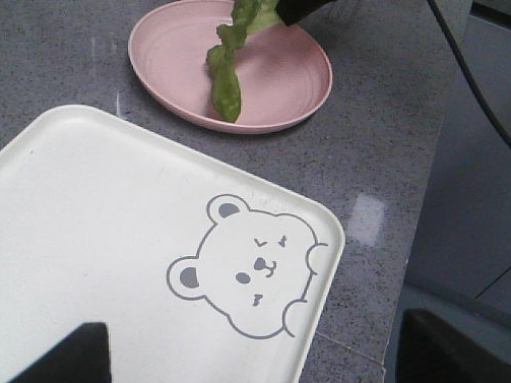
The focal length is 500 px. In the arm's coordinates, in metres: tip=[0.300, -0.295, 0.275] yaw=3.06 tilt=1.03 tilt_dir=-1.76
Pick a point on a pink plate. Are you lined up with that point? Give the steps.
Pink plate: at (284, 73)
Going straight down, the gripper lands: below the picture
Offset right in the picture ≈ 0.078 m
Offset up in the picture ≈ 0.391 m
Picture right, in the arm's axes = (cos(yaw), sin(yaw)) = (cos(3.06), sin(3.06)) = (-0.997, 0.082)
Picture up, in the arm's axes = (-sin(yaw), cos(yaw)) = (-0.082, -0.997)
Move = offset right × picture right + offset up × picture up = 0.078 × (-0.997, 0.082) + 0.391 × (-0.082, -0.997) = (-0.110, -0.383) m
Goal = tip + move = (0.300, -0.295) + (-0.110, -0.383) = (0.190, -0.678) m
Distance to move = √((-0.110)² + (-0.383)²) = 0.398 m
Lined up (within 0.02 m)? 0.398 ≥ 0.02, so no
